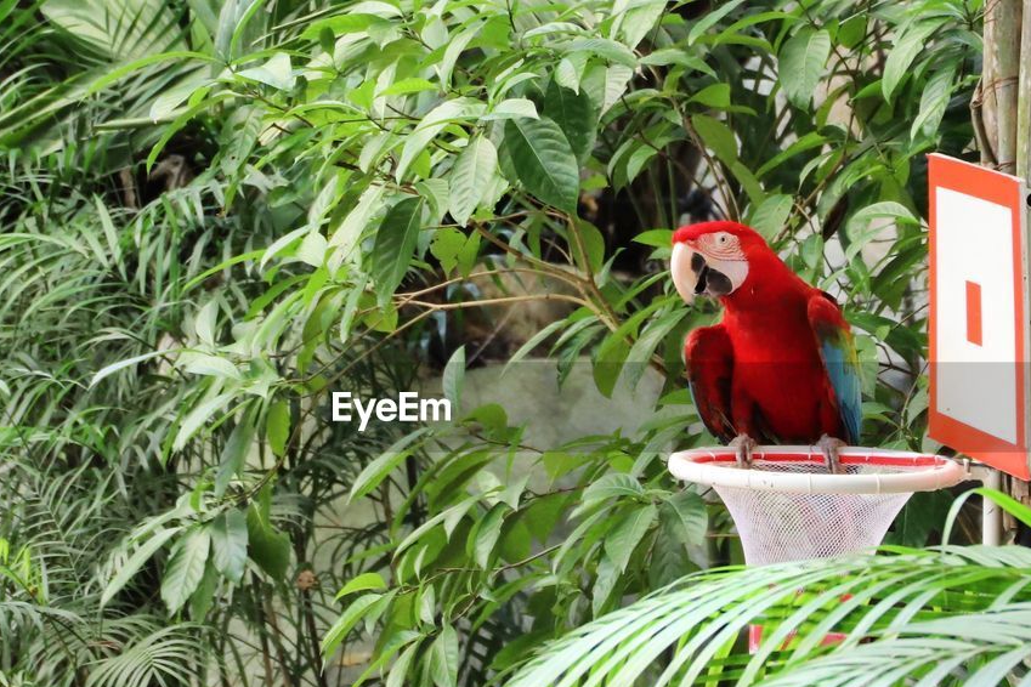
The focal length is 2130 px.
Query: Estimate depth: the red macaw.
(A) 156 centimetres
(B) 284 centimetres
Result: B
Query: Estimate depth: point 993,296.
(A) 371 centimetres
(B) 262 centimetres
Result: B
Query: Estimate depth: the basketball hoop.
(A) 577 centimetres
(B) 252 centimetres
(C) 872 centimetres
(D) 381 centimetres
Result: B
Query: Estimate depth: the orange hoop rim.
(A) 143 centimetres
(B) 693 centimetres
(C) 242 centimetres
(D) 410 centimetres
Result: C
Query: Estimate depth: the white net.
(A) 152 centimetres
(B) 425 centimetres
(C) 255 centimetres
Result: C
Query: Estimate depth: point 1029,77.
(A) 266 centimetres
(B) 986 centimetres
(C) 411 centimetres
(D) 637 centimetres
Result: A
